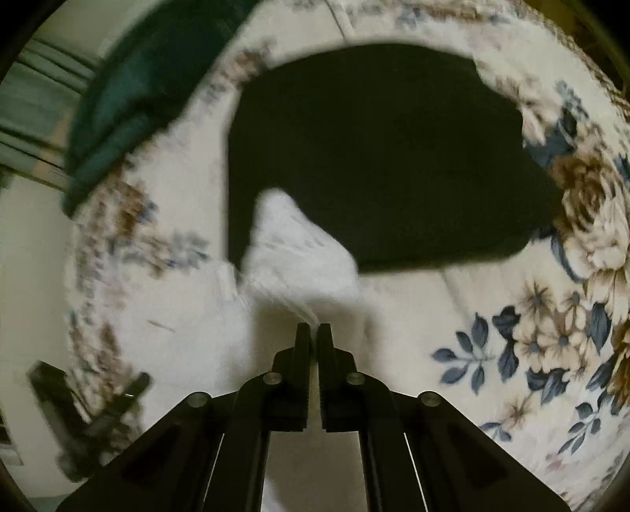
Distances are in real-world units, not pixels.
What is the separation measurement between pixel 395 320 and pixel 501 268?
0.094 meters

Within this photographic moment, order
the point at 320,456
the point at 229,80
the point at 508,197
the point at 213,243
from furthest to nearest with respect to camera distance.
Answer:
the point at 229,80 > the point at 213,243 > the point at 320,456 > the point at 508,197

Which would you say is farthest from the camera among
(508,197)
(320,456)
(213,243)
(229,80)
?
(229,80)

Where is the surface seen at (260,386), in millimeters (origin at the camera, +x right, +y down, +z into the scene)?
(-19, 39, 73)

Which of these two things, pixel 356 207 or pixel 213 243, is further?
pixel 213 243

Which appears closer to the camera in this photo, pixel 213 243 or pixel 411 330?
pixel 411 330

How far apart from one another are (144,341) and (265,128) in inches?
13.40

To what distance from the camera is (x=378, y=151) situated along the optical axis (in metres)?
0.169

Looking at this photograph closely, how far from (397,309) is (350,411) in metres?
0.115

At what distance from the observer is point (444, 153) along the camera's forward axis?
0.150 metres

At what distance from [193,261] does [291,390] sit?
0.243 m

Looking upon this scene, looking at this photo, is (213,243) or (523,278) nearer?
(523,278)

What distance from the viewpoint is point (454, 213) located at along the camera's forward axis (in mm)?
146

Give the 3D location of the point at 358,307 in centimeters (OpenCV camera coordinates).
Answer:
(3.1, 2.9, 17.7)

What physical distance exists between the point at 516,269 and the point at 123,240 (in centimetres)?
59.5

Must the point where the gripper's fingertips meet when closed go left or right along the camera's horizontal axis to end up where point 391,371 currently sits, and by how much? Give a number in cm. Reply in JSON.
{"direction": "right", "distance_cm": 5.5}

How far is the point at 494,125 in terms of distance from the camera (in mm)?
134

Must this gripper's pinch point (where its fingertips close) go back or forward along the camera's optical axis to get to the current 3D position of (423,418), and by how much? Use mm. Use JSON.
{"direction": "back", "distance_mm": 72}

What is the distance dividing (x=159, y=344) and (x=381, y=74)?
1.372ft

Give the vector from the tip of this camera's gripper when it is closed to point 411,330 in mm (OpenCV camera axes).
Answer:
(68, 8, 34)

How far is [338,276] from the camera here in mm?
173

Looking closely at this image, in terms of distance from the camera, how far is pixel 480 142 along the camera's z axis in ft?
0.461

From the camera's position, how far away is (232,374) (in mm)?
215

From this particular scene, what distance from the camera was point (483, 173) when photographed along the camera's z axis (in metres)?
0.139

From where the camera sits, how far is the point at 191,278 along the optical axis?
26.3 cm

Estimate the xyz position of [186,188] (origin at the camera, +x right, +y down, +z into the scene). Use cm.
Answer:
(-19.0, -11.9, 30.3)

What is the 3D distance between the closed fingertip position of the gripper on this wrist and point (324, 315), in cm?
4.7
